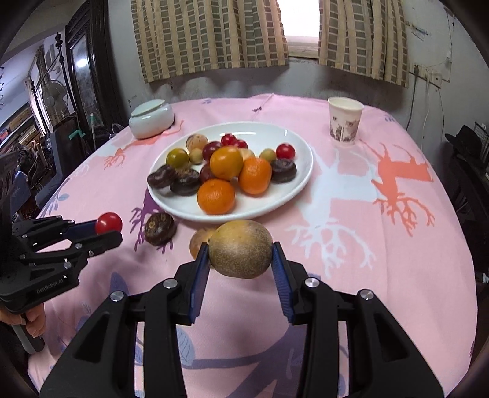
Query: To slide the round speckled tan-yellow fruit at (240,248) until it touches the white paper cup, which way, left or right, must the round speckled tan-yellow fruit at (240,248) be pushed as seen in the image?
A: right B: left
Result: A
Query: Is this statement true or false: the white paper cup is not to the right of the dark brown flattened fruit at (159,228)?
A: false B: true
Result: A
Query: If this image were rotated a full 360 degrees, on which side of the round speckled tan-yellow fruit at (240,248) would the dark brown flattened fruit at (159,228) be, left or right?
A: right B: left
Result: B
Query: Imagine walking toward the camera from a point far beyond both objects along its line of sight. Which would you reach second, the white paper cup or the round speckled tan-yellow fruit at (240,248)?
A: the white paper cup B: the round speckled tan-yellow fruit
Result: B
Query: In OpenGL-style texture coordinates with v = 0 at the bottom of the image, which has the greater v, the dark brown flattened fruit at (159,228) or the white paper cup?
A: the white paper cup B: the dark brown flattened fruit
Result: A
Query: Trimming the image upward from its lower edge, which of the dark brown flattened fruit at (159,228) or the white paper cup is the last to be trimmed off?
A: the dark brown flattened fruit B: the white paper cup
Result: B
